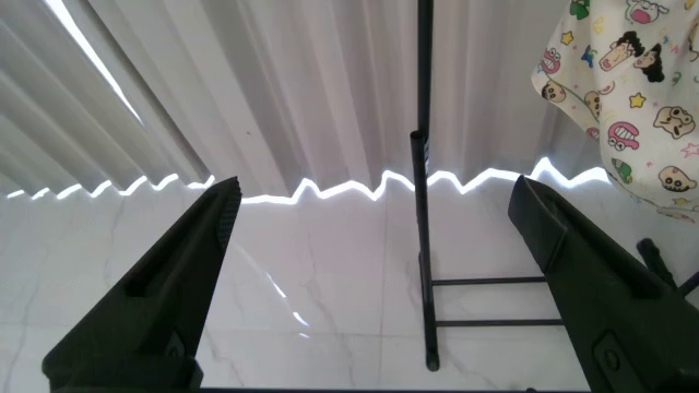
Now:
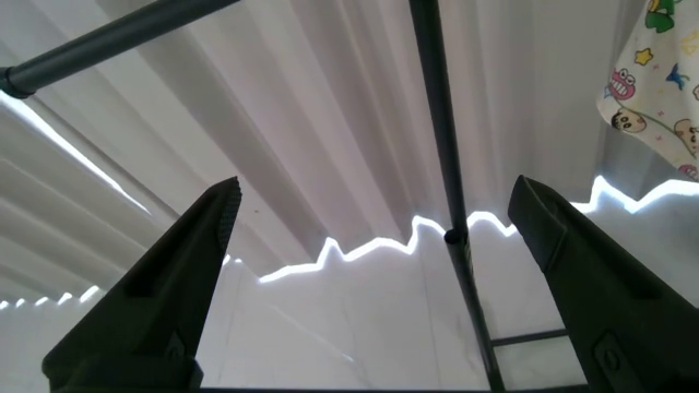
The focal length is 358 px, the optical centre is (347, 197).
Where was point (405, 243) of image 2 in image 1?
[373, 191]
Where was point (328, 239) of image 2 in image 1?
[304, 180]
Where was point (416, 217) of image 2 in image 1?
[387, 171]
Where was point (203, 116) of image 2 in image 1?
[218, 28]
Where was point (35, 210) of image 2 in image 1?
[30, 94]
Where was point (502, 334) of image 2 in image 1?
[443, 277]
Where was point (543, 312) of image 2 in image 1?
[480, 262]
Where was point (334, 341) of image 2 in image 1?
[296, 264]
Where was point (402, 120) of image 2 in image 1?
[393, 72]
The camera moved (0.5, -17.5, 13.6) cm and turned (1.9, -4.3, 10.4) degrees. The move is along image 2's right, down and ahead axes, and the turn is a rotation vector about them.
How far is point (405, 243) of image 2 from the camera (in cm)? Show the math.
Match in image 1: (373, 191)
Lens distortion: small
Without the rotation = (373, 191) rotated by (-1.9, 4.3, -10.4) degrees = (400, 196)
Shift in y = 196 - 243 = -47 px
Pixels from centre = 196 - 197 = -1 px
Depth = (focal length * move down - pixels from centre * move ahead) / shift = (358 * (-17.5) - (-1) * 13.6) / (-47) = (-6265 - (-13.6)) / (-47) = -6251.4 / (-47) = 133.0 cm
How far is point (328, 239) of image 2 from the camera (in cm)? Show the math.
Match in image 1: (304, 180)
Lens distortion: small
Without the rotation = (304, 180) rotated by (-1.9, 4.3, -10.4) degrees = (330, 197)
Shift in y = 197 - 239 = -42 px
Pixels from centre = 197 - 197 = 0 px
Depth = (focal length * move down - pixels from centre * move ahead) / shift = (358 * (-17.5) - 0 * 13.6) / (-42) = (-6265 - 0) / (-42) = -6265 / (-42) = 149.2 cm
